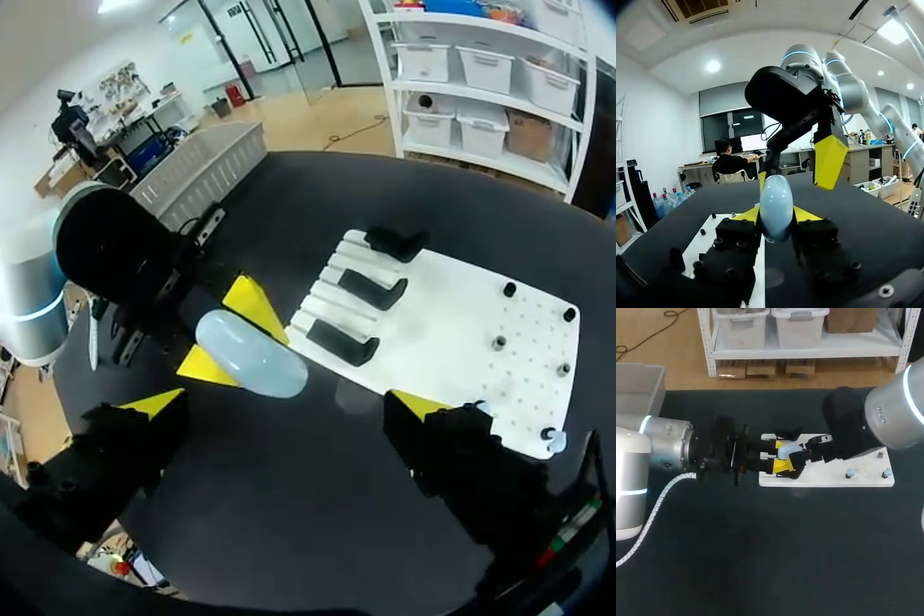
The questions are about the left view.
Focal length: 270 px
is the board near (455, 348) behind the case near (252, 355) depth-wise
Answer yes or no.
Answer: yes
is pixel (345, 220) behind pixel (433, 506) depth-wise
Answer yes or no.
Answer: yes
is pixel (280, 239) behind the black stands near (348, 342) depth-wise
Answer yes or no.
Answer: yes
is pixel (163, 370) behind pixel (197, 178) depth-wise
Answer yes or no.
Answer: no
is pixel (172, 500) behind pixel (140, 148) depth-wise
Answer yes or no.
Answer: no
Any idea how far the black stands near (348, 342) is from the case near (252, 355)?
Answer: 132 mm
In the actual world, pixel (197, 178) is how far from the board near (455, 348)?
Answer: 443 mm
